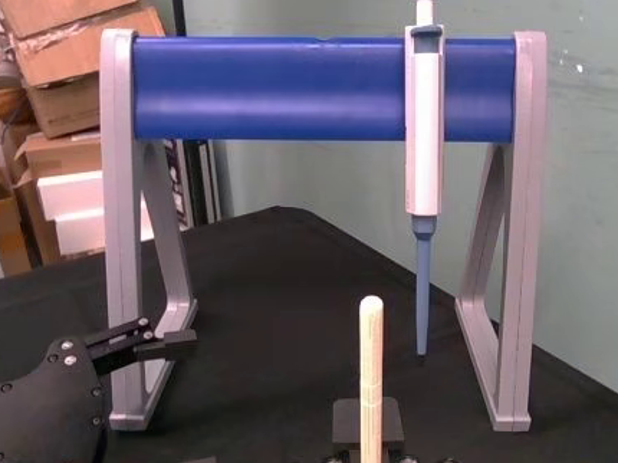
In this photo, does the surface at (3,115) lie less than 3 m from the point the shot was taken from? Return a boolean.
True

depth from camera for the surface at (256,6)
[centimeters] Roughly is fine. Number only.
129

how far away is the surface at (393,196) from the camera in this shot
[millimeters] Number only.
1061

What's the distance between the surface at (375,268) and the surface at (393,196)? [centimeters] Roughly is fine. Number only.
44

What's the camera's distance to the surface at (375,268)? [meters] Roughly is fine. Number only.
0.64

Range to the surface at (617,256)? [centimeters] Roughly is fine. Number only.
70

